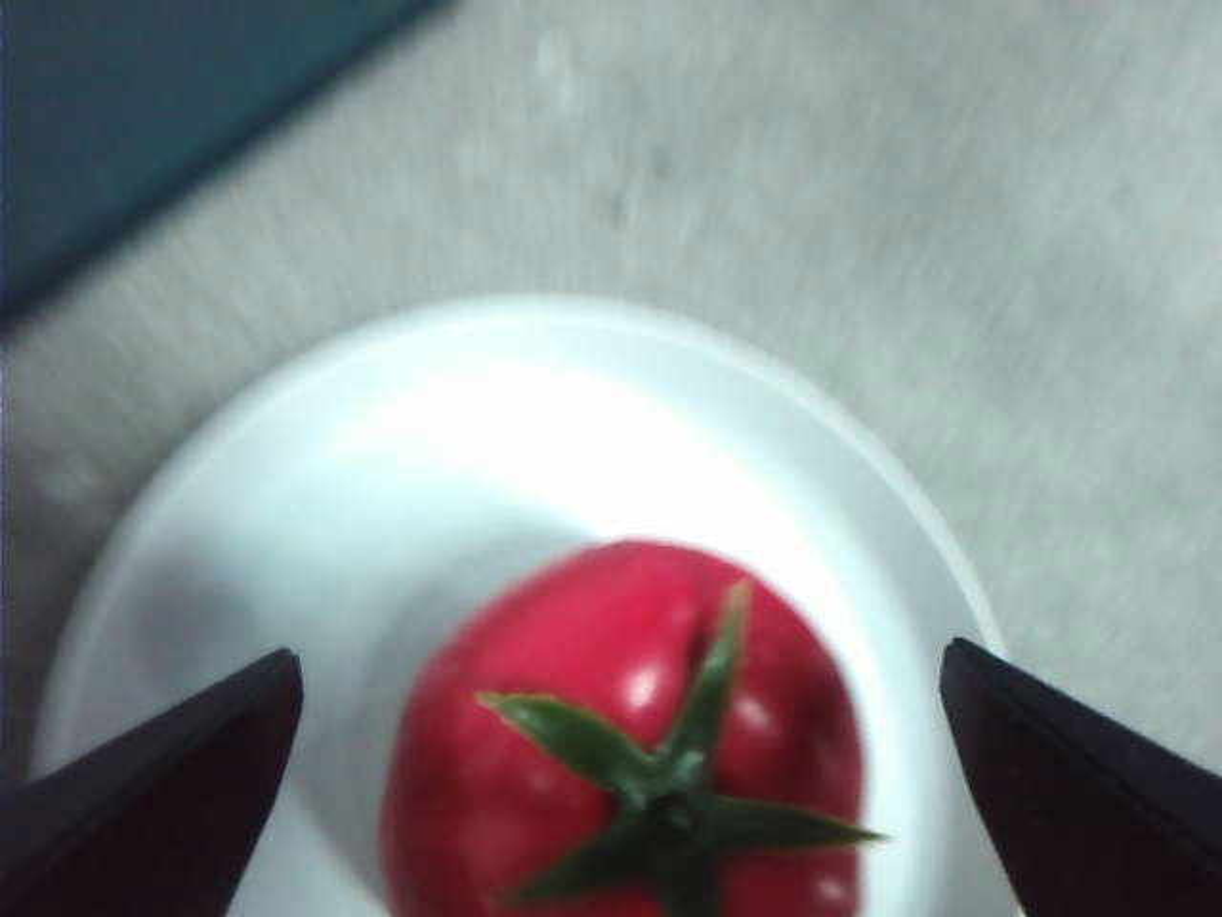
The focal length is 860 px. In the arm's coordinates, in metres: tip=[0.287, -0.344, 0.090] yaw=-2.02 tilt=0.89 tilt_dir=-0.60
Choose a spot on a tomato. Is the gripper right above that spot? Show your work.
Tomato: at (625, 746)
Where the gripper would land: (627, 674)
Offset right in the image ≈ -0.001 m
Offset up in the image ≈ -0.010 m
Image right, in the arm's axes = (cos(yaw), sin(yaw)) = (cos(-2.02), sin(-2.02)) = (-0.434, -0.901)
Image up, in the arm's axes = (-sin(yaw), cos(yaw)) = (0.901, -0.434)
Move = offset right × image right + offset up × image up = -0.001 × (-0.434, -0.901) + (-0.010) × (0.901, -0.434) = (-0.009, 0.005) m
Target = tip + move = (0.287, -0.344) + (-0.009, 0.005) = (0.278, -0.339) m
Length of the move = √((-0.009)² + 0.005²) = 0.010 m
Lined up (within 0.02 m)? 0.010 < 0.02, so yes
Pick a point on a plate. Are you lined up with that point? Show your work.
Plate: at (455, 444)
Where the gripper would land: (627, 674)
Offset right in the image ≈ -0.030 m
Offset up in the image ≈ 0.067 m
Image right, in the arm's axes = (cos(yaw), sin(yaw)) = (cos(-2.02), sin(-2.02)) = (-0.434, -0.901)
Image up, in the arm's axes = (-sin(yaw), cos(yaw)) = (0.901, -0.434)
Move = offset right × image right + offset up × image up = -0.030 × (-0.434, -0.901) + 0.067 × (0.901, -0.434) = (0.073, -0.002) m
Target = tip + move = (0.287, -0.344) + (0.073, -0.002) = (0.360, -0.346) m
Length of the move = √(0.073² + (-0.002)²) = 0.073 m
Lined up (within 0.02 m)? 0.073 ≥ 0.02, so no
